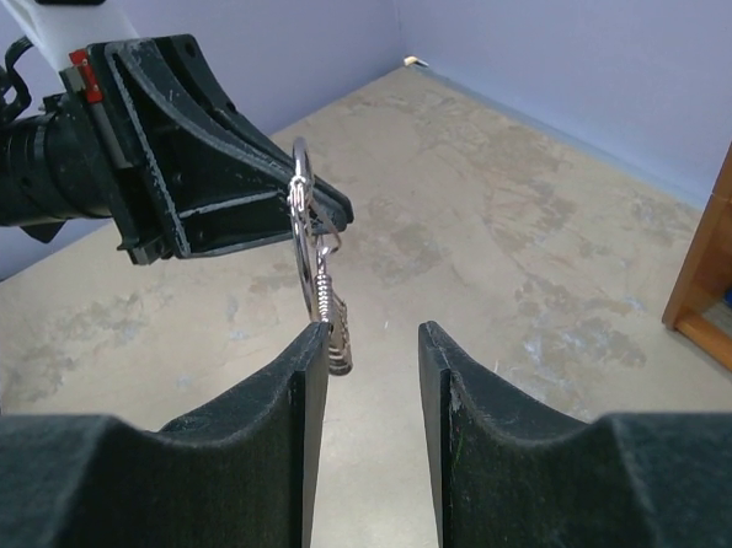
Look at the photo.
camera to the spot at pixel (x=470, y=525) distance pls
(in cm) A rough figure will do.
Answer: About 7 centimetres.
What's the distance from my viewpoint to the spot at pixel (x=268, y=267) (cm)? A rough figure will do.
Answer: About 57 centimetres.
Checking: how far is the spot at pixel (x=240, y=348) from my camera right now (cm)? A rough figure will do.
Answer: About 50 centimetres.
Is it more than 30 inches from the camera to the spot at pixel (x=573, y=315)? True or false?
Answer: False.
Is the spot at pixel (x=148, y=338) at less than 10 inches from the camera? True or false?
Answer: False.
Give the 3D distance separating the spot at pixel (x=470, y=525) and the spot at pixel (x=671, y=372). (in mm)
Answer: About 392 millimetres.
